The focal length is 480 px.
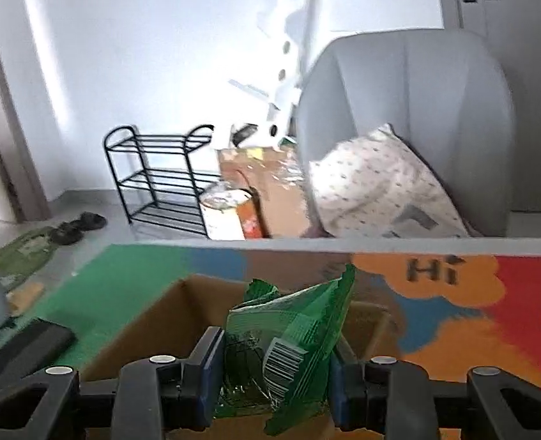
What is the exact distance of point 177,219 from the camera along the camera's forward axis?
2.393 meters

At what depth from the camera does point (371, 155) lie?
936 mm

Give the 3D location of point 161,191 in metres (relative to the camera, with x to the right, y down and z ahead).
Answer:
(-0.586, -0.152, 2.537)

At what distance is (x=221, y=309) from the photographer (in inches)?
12.85

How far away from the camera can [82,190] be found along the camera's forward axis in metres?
2.853

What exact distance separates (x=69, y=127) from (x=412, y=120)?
2264mm

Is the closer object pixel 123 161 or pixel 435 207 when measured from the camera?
pixel 435 207

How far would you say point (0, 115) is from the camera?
8.255 feet

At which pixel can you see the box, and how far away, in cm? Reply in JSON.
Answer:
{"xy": [161, 334], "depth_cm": 31.5}

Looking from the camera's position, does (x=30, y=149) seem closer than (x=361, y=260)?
No

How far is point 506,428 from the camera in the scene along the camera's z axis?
6.4 centimetres

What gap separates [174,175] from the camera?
8.037ft

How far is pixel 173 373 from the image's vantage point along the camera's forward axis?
0.101 meters

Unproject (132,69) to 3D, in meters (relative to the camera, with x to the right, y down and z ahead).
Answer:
(-0.698, -0.760, 2.269)

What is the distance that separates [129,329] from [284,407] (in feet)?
0.654

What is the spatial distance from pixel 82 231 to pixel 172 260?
2.131 meters

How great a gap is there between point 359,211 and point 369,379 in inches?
34.29

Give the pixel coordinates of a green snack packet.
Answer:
(289, 347)

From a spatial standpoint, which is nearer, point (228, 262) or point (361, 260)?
point (361, 260)
